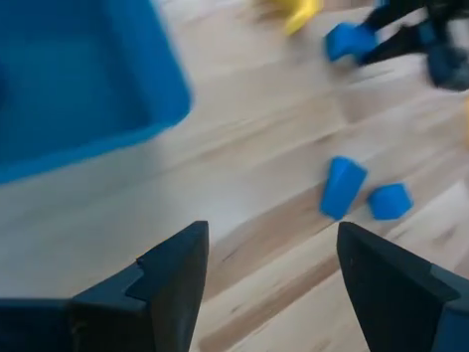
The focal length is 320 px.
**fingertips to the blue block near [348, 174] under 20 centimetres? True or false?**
False

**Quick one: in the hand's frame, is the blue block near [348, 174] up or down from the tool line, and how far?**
Down: 5.0 centimetres

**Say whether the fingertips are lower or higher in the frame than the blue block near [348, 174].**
Lower

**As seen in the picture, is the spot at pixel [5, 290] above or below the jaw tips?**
Below

